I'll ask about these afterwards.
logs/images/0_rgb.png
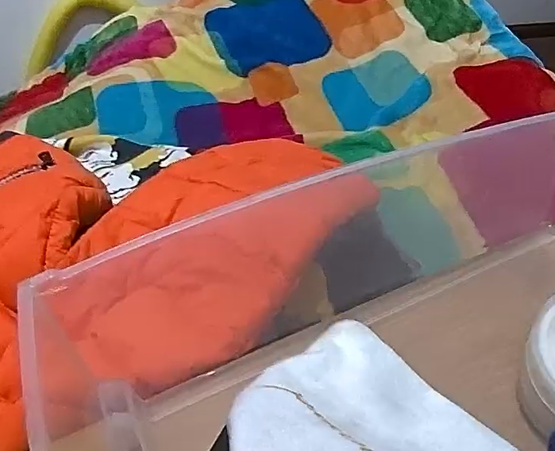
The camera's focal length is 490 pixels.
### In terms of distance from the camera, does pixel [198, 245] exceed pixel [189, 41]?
No.

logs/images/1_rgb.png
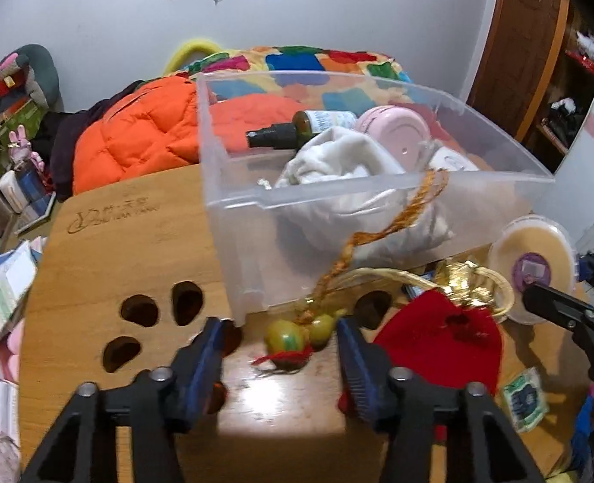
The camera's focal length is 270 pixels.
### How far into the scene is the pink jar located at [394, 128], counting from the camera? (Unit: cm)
Roughly 16.1 centimeters from the viewpoint.

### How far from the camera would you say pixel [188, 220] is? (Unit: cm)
16.8 centimeters, roughly.

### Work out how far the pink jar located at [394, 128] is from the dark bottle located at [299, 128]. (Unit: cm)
It comes to 7.2 centimeters.

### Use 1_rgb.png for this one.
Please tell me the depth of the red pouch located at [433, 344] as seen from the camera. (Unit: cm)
I'd estimate 10.3 centimeters.

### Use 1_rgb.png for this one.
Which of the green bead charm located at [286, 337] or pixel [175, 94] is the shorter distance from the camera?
The green bead charm located at [286, 337].

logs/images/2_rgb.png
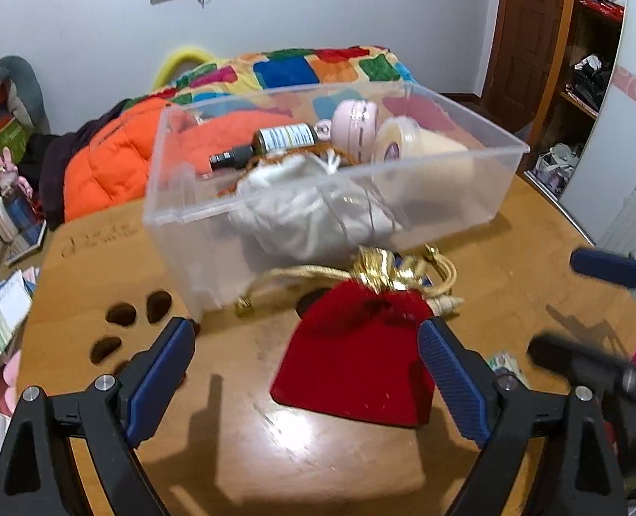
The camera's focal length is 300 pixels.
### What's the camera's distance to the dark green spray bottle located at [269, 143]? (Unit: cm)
Somewhere near 22.8 centimeters.

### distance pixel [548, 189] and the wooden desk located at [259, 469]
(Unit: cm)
Somewhere around 164.9 centimeters.

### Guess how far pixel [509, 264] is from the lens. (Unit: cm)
Estimated at 19.7 centimeters.

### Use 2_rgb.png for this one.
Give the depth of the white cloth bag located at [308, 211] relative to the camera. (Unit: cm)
Approximately 13.8 centimeters.

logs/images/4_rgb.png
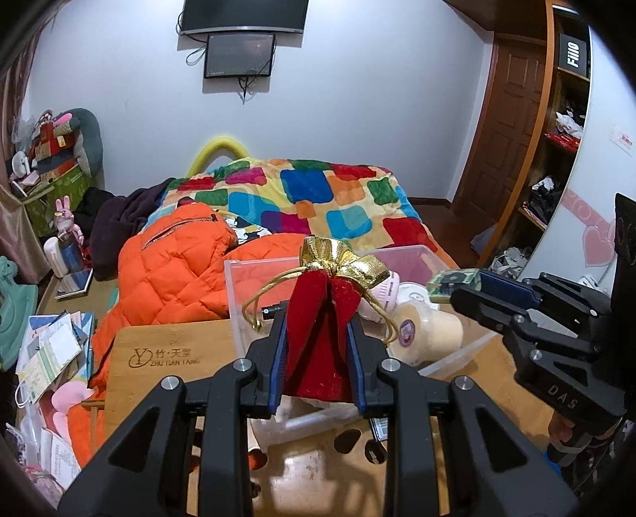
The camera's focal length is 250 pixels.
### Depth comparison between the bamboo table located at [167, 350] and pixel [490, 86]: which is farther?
Pixel [490, 86] sits farther back.

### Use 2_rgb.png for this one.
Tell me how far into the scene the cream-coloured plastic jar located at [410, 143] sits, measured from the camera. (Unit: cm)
About 18.6 centimeters.

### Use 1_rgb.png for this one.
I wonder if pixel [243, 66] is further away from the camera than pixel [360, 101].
Yes.

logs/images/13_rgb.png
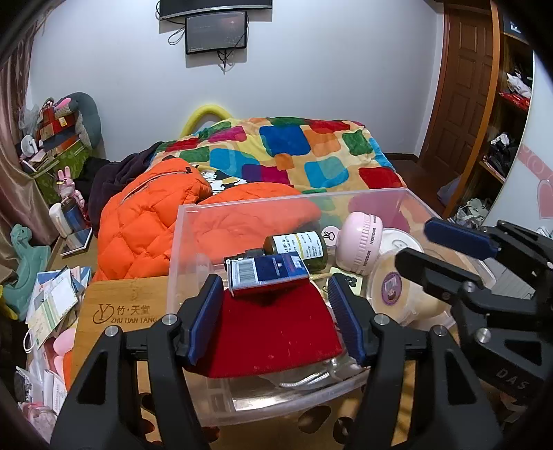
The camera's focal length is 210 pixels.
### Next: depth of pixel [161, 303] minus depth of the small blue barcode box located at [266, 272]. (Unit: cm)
5.5 centimeters farther.

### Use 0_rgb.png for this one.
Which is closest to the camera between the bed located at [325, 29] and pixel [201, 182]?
Pixel [201, 182] is closer.

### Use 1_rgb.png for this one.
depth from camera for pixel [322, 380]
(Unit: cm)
I'd estimate 10.9 centimeters.

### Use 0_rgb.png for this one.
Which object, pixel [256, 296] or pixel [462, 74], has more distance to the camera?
Pixel [462, 74] is more distant.

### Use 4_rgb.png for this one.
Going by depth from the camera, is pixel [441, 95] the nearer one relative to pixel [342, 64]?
No.

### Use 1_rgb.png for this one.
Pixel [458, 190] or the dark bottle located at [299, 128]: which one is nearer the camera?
Pixel [458, 190].

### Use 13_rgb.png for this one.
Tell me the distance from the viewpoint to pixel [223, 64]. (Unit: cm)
Depth: 110.8 centimeters.

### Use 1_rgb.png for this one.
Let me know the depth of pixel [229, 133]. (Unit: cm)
Roughly 20.4 centimeters.

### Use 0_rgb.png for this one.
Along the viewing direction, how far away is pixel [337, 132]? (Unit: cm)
Close to 59.0 centimeters.

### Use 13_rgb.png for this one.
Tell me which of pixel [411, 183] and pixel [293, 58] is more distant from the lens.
Pixel [411, 183] is further.

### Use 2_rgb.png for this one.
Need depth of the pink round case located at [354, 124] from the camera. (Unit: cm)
That's 22.7 centimeters.

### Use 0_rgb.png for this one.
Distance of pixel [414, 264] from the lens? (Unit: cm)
It's 21.4 centimeters away.

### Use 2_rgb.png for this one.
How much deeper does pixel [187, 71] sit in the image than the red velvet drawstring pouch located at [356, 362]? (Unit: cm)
Around 110.8 centimeters, I think.

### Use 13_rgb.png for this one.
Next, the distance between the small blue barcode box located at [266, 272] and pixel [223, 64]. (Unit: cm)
approx 151.7 centimeters

